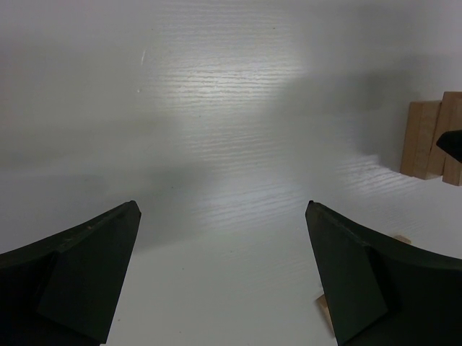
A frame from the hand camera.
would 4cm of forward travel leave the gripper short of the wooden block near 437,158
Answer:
Yes
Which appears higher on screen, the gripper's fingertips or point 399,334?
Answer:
The gripper's fingertips
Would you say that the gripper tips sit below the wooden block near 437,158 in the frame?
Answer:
Yes
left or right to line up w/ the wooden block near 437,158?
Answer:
Right
